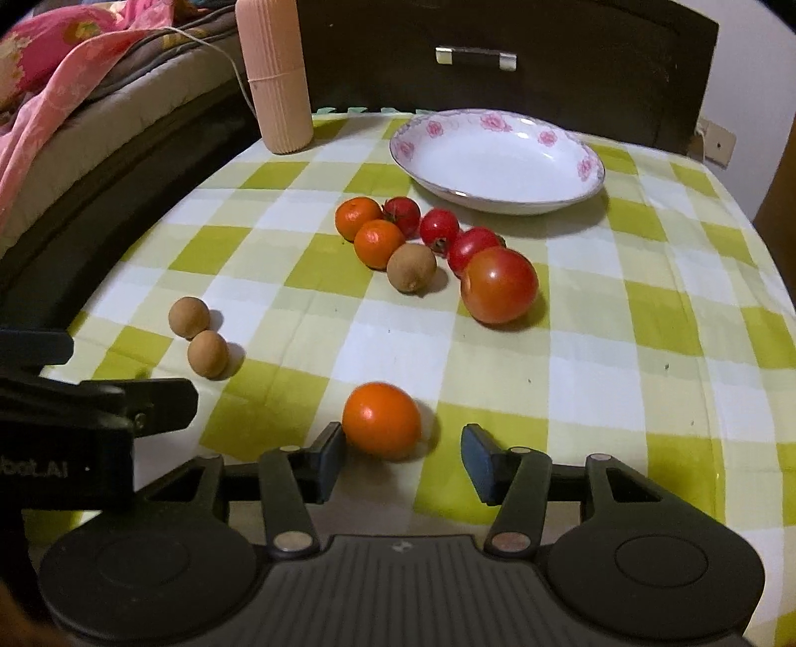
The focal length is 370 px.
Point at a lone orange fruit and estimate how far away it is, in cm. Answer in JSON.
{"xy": [382, 420], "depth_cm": 12.9}
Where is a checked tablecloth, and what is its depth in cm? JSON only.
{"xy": [621, 349], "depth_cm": 18.9}
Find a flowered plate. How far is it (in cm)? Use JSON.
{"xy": [497, 160], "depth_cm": 30.2}
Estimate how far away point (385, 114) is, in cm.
39.1
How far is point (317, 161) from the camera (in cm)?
32.9
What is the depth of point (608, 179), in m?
0.29
